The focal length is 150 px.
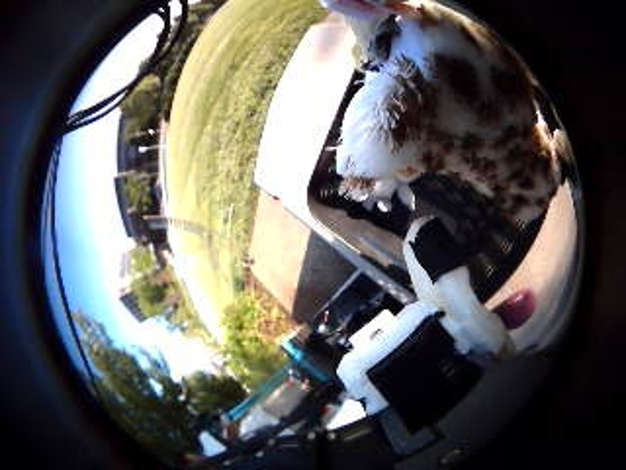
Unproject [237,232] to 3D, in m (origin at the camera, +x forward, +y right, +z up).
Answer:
(1.852, -0.988, -0.016)

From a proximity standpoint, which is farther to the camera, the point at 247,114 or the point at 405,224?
the point at 247,114

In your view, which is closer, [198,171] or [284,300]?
[284,300]

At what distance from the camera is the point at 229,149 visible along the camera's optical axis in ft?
4.879

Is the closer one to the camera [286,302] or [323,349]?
[323,349]

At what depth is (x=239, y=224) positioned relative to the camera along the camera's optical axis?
5.767ft

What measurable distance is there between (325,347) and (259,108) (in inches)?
64.52

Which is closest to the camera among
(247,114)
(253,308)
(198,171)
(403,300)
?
(403,300)

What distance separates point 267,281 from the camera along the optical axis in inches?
70.96

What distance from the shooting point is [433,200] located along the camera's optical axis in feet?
0.710

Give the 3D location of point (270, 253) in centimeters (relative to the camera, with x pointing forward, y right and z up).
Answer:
(155.9, -44.2, -24.5)

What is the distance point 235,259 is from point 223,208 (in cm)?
81.5

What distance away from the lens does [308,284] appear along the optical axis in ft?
4.458

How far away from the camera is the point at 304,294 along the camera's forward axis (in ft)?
4.729

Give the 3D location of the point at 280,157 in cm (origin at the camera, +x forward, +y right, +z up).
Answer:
(40.5, -9.2, 21.5)

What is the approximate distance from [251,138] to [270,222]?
840 millimetres

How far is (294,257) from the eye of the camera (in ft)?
4.428

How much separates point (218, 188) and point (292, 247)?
156.2 cm

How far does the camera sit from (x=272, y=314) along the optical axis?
6.086ft

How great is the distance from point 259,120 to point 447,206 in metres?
1.464

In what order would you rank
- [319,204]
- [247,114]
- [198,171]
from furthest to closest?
[198,171] > [247,114] > [319,204]

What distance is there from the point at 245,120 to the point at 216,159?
0.926 metres

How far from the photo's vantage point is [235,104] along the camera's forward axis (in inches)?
48.00
